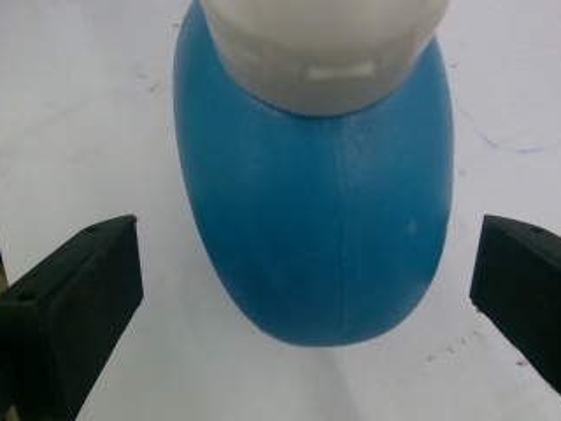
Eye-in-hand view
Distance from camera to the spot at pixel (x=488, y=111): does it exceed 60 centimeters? no
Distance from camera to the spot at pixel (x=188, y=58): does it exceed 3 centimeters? yes
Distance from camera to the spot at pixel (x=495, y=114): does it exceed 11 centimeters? yes
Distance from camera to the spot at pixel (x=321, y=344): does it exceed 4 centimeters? yes
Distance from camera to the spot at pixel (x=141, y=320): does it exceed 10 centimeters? yes
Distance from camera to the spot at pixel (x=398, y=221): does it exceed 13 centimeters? no
